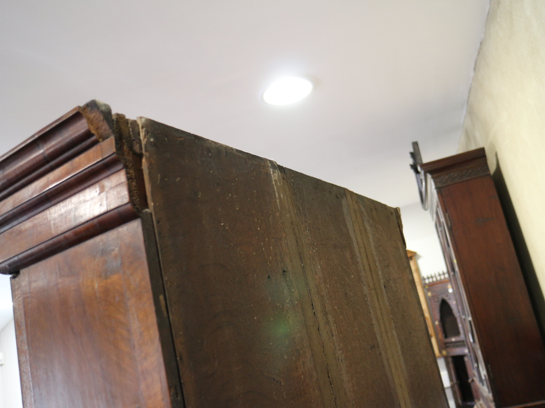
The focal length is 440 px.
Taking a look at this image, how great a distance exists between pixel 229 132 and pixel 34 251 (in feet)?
6.63

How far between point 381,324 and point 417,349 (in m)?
0.27

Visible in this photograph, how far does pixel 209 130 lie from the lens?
2.51m

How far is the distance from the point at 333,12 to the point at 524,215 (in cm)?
141

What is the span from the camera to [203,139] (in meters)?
0.69

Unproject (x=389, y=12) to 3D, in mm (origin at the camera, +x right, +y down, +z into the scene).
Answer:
(466, -762, 1741)

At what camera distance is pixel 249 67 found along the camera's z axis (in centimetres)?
193

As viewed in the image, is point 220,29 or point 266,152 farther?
point 266,152

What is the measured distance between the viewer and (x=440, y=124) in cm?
308

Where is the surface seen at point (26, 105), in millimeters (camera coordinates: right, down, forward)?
(-1065, -426, 1911)

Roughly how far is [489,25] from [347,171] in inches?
76.6

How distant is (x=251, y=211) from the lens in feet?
2.43

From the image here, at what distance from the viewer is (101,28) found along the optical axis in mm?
1499

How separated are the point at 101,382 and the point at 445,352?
16.5 feet

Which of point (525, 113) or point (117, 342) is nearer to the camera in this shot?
point (117, 342)

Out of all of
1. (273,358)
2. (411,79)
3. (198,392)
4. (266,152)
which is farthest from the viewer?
(266,152)

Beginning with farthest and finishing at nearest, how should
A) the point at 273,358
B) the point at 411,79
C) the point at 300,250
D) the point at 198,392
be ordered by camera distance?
1. the point at 411,79
2. the point at 300,250
3. the point at 273,358
4. the point at 198,392

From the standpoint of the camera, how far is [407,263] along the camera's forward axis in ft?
5.01

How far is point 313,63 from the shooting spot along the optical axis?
2013 millimetres

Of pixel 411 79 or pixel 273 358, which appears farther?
pixel 411 79

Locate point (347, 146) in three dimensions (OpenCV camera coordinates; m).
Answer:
(0.55, -0.42, 3.17)

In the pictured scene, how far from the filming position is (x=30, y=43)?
4.94 feet

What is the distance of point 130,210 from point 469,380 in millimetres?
3723
